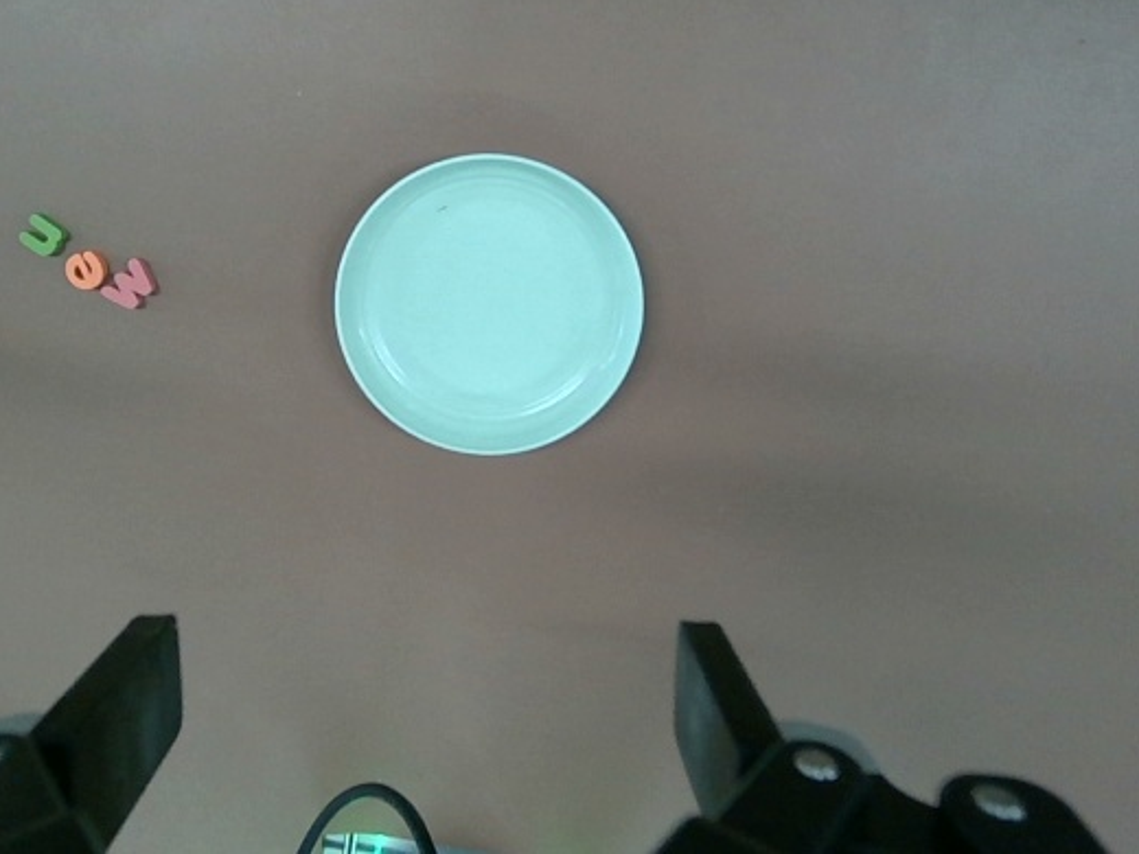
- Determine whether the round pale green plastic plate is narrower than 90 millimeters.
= no
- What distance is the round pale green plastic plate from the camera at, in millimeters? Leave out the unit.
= 564
